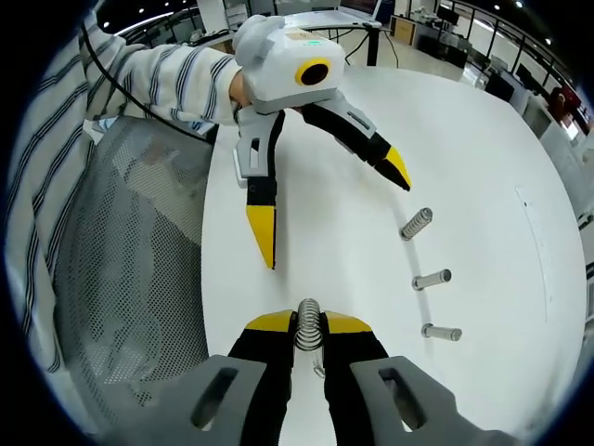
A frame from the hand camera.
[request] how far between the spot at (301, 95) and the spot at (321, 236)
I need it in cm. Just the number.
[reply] 14.6
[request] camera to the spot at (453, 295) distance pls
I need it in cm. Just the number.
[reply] 17.5
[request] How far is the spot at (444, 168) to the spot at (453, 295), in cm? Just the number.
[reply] 19.2
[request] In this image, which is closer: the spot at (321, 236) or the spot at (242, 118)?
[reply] spot at (242, 118)
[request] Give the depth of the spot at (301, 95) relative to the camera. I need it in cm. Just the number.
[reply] 13.2
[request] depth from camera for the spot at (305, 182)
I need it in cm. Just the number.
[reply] 24.9
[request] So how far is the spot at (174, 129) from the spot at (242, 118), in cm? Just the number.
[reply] 17.2
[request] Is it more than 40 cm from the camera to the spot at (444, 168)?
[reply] No.
